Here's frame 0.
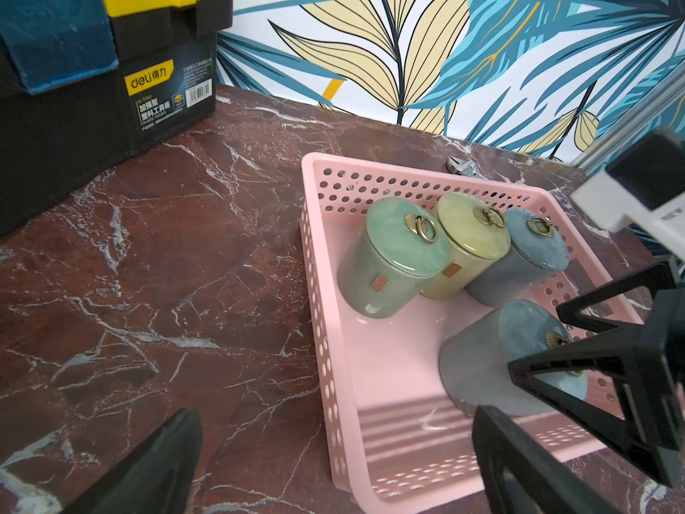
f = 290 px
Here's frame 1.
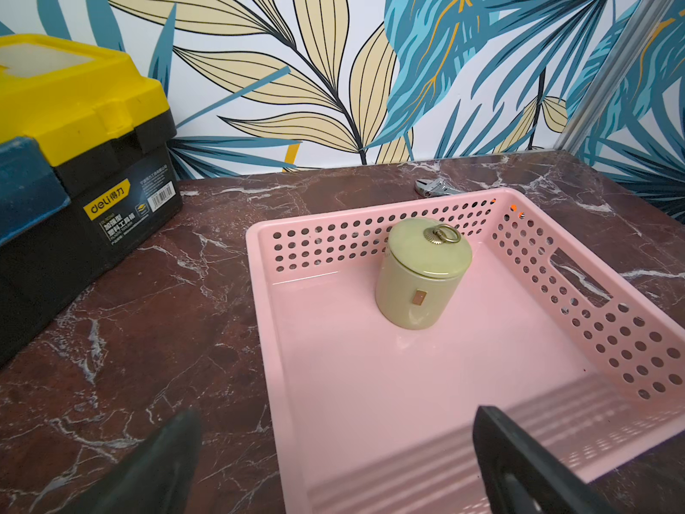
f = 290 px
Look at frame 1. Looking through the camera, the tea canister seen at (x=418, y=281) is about 10.3 inches away.
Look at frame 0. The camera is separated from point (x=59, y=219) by 9.6 inches.
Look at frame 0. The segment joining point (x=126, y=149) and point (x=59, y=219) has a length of 3.4 inches.
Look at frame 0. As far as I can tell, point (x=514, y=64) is 20.6 inches from the camera.
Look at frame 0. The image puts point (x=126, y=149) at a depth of 11.1 inches.
